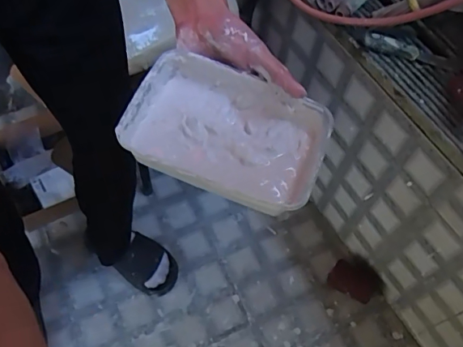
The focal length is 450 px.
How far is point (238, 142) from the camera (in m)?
0.381
